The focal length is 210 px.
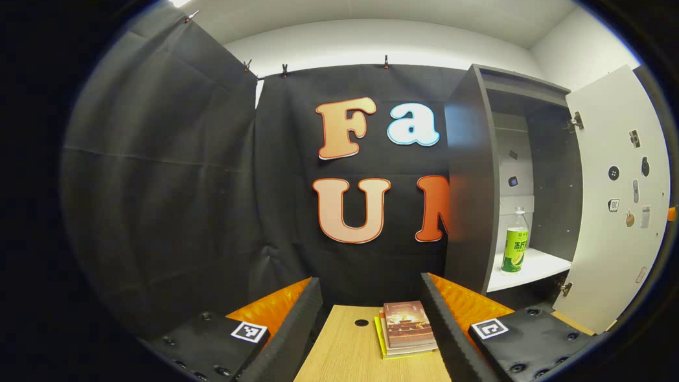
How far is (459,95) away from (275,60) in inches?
46.40

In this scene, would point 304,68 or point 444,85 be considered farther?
point 304,68

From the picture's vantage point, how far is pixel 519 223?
38.6cm

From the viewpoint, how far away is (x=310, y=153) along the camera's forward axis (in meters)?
0.95

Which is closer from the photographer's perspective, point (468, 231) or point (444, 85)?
point (468, 231)

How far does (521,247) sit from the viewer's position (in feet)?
1.22

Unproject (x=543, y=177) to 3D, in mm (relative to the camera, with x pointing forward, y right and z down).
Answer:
(492, 755, -50)

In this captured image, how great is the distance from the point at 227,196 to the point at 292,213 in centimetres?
34.1

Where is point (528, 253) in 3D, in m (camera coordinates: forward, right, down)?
(0.495, 0.686, 0.279)

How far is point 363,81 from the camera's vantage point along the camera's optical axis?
0.93 meters

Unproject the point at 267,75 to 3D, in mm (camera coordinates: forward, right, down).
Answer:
(1038, -474, -792)

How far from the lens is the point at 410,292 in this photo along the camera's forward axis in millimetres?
808

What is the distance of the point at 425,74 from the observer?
871 millimetres

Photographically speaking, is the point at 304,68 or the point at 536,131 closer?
the point at 536,131

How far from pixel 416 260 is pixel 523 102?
0.83 m

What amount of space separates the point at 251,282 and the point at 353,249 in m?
0.48

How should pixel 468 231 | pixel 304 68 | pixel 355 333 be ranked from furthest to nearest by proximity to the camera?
pixel 304 68
pixel 355 333
pixel 468 231

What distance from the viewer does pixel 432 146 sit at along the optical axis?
837 mm

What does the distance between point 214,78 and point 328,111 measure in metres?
0.59

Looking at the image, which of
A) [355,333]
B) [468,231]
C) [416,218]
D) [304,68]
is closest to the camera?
[468,231]

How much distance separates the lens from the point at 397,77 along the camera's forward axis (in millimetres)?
896

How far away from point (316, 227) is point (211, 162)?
563 mm

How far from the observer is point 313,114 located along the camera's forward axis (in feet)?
3.13
